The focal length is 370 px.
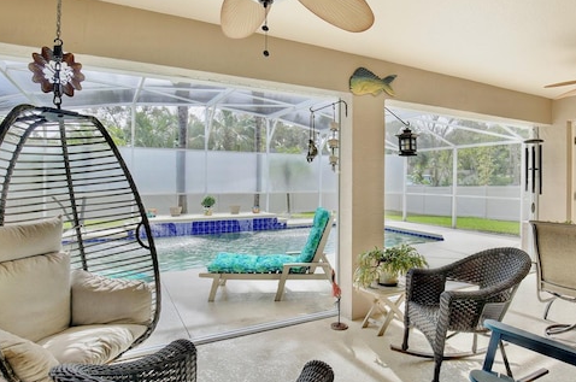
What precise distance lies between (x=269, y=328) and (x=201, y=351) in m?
0.58

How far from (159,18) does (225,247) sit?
198 inches

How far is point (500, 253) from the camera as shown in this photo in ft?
8.71

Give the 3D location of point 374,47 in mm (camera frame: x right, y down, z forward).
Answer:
(753, -1248, 3115)

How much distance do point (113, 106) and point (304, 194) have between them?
440cm

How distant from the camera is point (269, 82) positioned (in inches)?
119

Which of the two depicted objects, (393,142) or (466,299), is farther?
(393,142)

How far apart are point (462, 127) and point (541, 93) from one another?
3286mm

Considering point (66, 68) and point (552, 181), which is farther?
point (552, 181)

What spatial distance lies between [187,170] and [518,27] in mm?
6717

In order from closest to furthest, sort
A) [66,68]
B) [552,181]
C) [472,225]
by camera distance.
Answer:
[66,68]
[552,181]
[472,225]

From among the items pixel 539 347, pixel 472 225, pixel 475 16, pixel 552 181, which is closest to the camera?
pixel 539 347

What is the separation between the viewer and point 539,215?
4890 millimetres

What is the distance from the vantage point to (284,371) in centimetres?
252

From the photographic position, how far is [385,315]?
11.0 ft

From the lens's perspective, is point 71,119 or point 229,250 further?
point 229,250

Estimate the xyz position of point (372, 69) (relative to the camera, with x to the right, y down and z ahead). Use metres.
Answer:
(0.81, -1.15, 3.41)

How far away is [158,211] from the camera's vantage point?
25.1ft

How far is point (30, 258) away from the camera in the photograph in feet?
7.21

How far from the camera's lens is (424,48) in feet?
10.1

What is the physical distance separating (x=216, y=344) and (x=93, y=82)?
5.24 meters

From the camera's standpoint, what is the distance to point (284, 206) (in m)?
8.89

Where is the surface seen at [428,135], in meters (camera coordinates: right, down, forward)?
(3.54, -1.39, 8.98)
